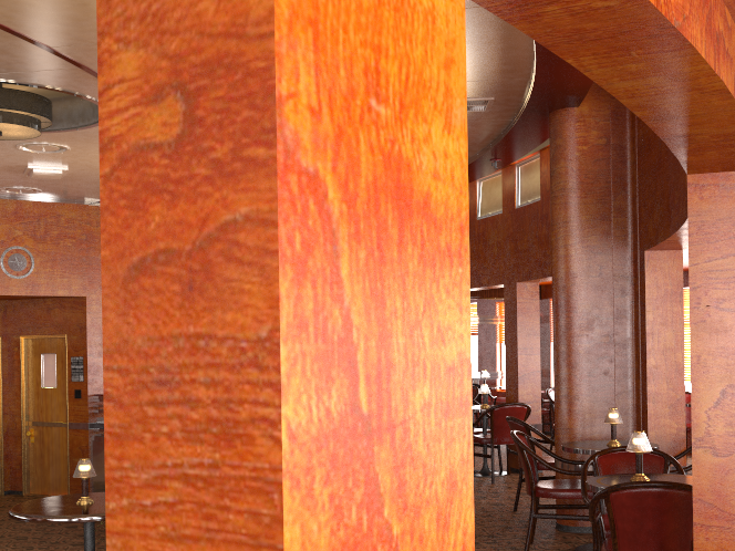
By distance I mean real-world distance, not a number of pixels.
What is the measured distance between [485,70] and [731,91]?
162 inches

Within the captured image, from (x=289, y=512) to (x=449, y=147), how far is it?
484 mm

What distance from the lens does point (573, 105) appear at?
23.8 feet

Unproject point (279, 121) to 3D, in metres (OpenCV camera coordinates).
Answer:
(-0.08, -0.14, 0.93)

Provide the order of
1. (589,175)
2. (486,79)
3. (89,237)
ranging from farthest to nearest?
(89,237) > (589,175) > (486,79)

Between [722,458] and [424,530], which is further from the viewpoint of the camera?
[722,458]

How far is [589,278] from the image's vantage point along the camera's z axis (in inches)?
284

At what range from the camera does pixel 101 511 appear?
5.24m

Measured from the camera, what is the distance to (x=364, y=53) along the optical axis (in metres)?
1.04

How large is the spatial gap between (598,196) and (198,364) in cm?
659

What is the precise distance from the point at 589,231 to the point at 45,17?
13.0ft

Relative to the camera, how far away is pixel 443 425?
113 centimetres

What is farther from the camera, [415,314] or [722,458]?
[722,458]

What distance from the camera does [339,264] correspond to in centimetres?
99

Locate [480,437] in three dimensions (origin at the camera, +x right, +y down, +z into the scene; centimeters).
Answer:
(116, 165, 988)

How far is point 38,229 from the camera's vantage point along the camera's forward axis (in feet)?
38.3

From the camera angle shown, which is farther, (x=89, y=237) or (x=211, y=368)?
(x=89, y=237)

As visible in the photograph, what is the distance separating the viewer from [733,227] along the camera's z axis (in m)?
3.60

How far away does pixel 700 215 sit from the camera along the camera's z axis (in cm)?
365

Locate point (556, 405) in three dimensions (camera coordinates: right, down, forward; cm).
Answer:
(142, 98, 731)

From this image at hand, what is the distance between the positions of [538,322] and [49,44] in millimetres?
6206

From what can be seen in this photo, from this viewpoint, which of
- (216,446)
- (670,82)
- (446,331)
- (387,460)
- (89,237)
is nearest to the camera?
(216,446)

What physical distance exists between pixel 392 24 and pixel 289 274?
0.33m
